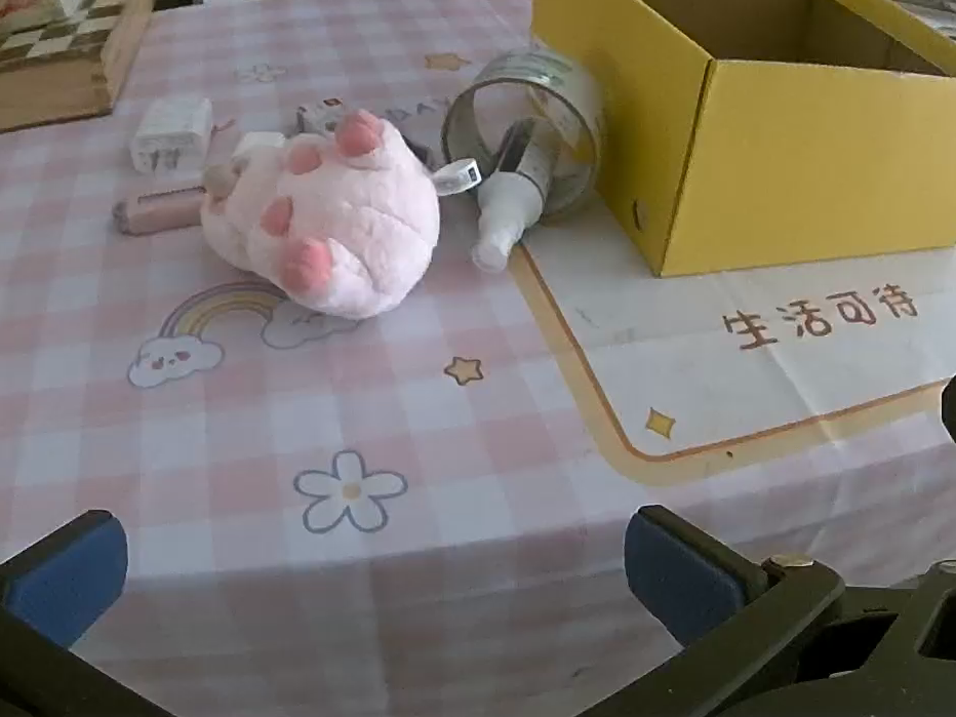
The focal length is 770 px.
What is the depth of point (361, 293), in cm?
30.9
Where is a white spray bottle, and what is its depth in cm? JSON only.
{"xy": [502, 213], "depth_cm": 36.1}
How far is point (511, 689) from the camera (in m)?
0.31
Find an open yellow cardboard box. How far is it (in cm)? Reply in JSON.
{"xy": [766, 116], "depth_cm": 30.5}
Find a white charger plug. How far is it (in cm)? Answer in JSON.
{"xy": [172, 132], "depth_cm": 43.0}
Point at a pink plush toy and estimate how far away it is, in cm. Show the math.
Position in the image: (329, 218)
Edges: (278, 288), (378, 117)
Size in the image = √((378 − 278)² + (288 − 117)²) = 198 px
Actual size ≈ 8.1 cm
Distance = focal length × actual size ÷ size in the image = 770 × 8.1 ÷ 198 = 31.5 cm
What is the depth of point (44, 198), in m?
0.43
